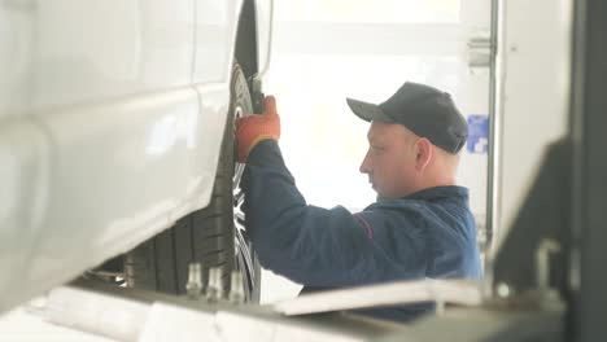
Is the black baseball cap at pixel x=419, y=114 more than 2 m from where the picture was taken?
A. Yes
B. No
A.

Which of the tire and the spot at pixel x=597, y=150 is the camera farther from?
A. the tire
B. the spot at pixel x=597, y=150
A.

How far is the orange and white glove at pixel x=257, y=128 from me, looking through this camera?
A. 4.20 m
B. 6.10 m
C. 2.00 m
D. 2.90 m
D.

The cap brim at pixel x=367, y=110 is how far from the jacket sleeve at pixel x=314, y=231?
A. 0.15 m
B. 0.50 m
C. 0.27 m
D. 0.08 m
B.

